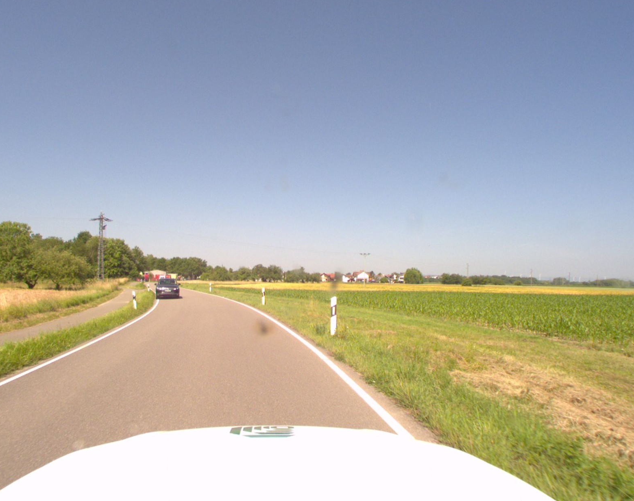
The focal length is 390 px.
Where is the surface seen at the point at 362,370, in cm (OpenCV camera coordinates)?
(65, 185, 624)

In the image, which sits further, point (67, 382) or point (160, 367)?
point (160, 367)

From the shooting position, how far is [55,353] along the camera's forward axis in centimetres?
799

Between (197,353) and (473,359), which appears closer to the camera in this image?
(197,353)

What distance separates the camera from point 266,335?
407 inches

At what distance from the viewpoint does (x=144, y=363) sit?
268 inches

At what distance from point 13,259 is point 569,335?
164 ft

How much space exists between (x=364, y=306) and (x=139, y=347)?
25555 mm

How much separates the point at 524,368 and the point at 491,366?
2.22 feet

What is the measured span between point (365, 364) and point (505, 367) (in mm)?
4812

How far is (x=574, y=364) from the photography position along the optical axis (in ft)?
35.2

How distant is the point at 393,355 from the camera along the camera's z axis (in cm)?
790

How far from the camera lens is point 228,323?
13.2 meters

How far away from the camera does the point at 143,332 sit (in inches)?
442

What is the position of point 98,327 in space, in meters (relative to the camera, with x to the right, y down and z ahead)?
(-7.16, 2.46, 11.75)

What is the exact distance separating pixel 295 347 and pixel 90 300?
25.9m

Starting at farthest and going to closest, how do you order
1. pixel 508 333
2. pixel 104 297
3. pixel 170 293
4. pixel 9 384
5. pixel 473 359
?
pixel 104 297, pixel 170 293, pixel 508 333, pixel 473 359, pixel 9 384

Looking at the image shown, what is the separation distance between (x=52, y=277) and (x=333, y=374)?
4783 centimetres

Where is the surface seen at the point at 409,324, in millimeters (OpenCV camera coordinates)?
(4159, 3489, 19382)

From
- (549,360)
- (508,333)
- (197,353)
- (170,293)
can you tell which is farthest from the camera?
(170,293)

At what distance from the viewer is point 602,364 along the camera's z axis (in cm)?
1093

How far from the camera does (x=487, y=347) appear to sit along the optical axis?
1292 cm

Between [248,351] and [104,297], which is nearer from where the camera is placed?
[248,351]
